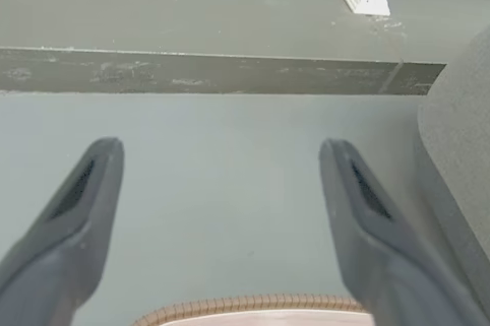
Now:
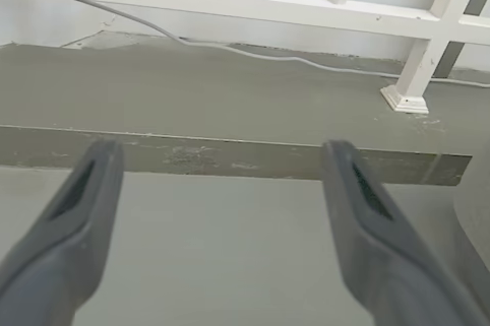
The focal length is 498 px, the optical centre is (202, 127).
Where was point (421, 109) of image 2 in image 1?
[382, 10]
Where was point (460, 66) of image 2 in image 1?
out of view
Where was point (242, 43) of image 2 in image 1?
out of view
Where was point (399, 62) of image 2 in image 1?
out of view
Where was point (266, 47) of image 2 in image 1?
out of view
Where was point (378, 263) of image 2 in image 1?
on the gripper
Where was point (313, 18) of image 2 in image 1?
out of view
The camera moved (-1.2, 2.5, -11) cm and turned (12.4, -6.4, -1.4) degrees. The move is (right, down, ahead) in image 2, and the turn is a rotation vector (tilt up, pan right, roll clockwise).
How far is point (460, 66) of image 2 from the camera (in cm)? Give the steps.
In image 1: out of view, so can't triangulate
Depth ≈ 113.1 cm
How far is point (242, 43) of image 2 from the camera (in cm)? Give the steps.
In image 1: out of view, so can't triangulate
Depth ≈ 106.3 cm
